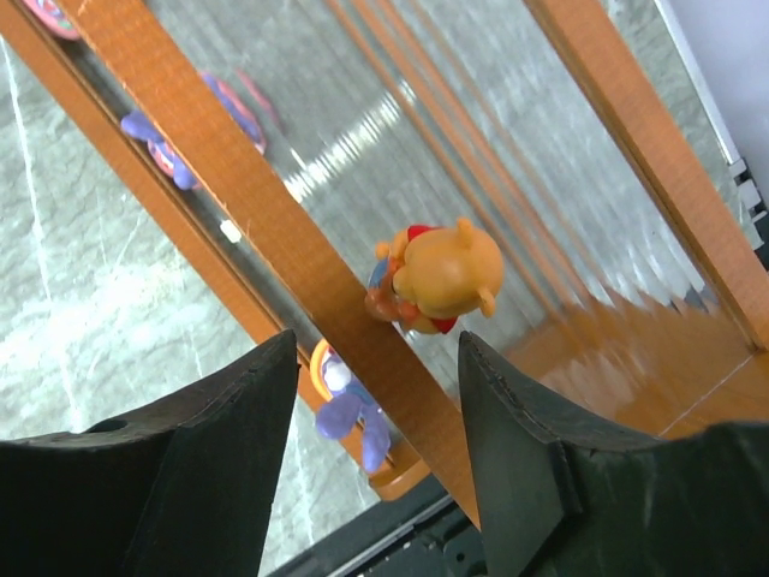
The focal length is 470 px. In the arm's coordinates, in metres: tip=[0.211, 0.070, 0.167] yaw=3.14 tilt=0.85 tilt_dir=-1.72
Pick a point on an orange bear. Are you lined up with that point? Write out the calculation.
Orange bear: pixel (442, 274)
Where the gripper would land if lowered vertically: (376, 343)
Gap right in the picture: about 0.011 m
Gap up in the picture: about 0.022 m
Picture right, in the arm's axes = (cos(yaw), sin(yaw)) = (cos(3.14), sin(3.14)) = (-1.000, 0.002)
Picture up, in the arm's axes = (-sin(yaw), cos(yaw)) = (-0.002, -1.000)
Move = gap right * picture right + gap up * picture up = 0.011 * (-1.000, 0.002) + 0.022 * (-0.002, -1.000) = (-0.011, -0.022) m
Goal = tip + move = (0.211, 0.070) + (-0.011, -0.022) = (0.200, 0.048) m
Distance to move = sqrt((-0.011)^2 + (-0.022)^2) = 0.025 m
Lined up (within 0.02 m)? 0.025 >= 0.02, so no
